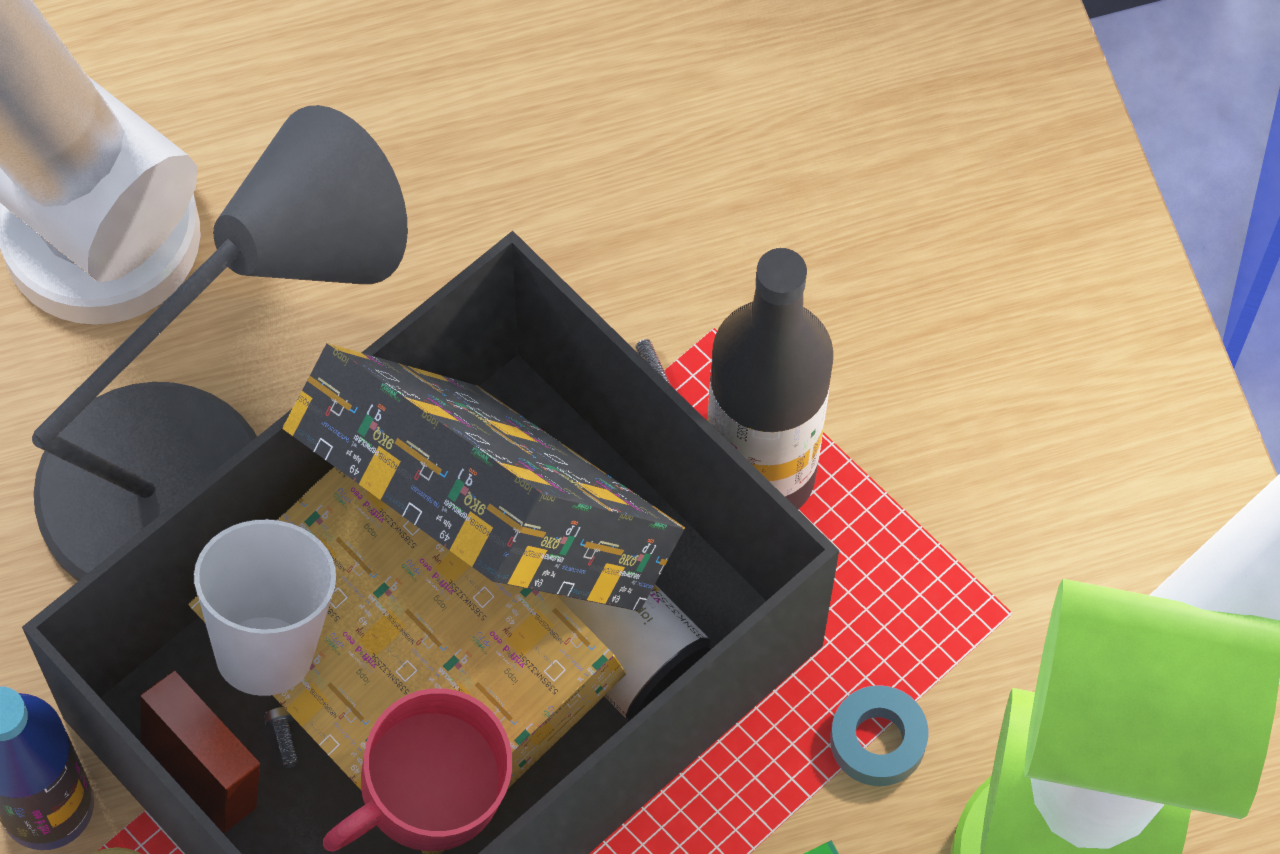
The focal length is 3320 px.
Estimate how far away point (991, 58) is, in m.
2.377
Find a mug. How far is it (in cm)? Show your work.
Position in the image: (430, 772)
Opposite edges: (364, 757), (493, 814)
Size in the image = sqrt((493 - 364)**2 + (814 - 757)**2) = 141 px
Physical size ~ 8.6 cm
Depth = focal length * physical size / size in the image = 3320 * 8.6 / 141 = 202.5 cm
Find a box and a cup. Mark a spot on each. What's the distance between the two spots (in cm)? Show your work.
Box: pixel (482, 480), depth ~ 196.1 cm
Cup: pixel (264, 602), depth ~ 207.9 cm
Difference in the image plane ~ 16.2 cm
Depth difference = 207.9 - 196.1 = 11.8 cm
Total distance = sqrt(difference in the image plane**2 + depth difference**2) = sqrt(16.2**2 + 11.8**2) = 20.0 cm
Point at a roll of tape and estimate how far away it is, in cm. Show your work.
Position in the image: (888, 709)
Opposite edges: (867, 784), (891, 687)
Size in the image = sqrt((891 - 867)**2 + (784 - 687)**2) = 100 px
Physical size ~ 6.6 cm
Depth = focal length * physical size / size in the image = 3320 * 6.6 / 100 = 219.1 cm
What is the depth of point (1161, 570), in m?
2.217
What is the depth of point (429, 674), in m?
2.069
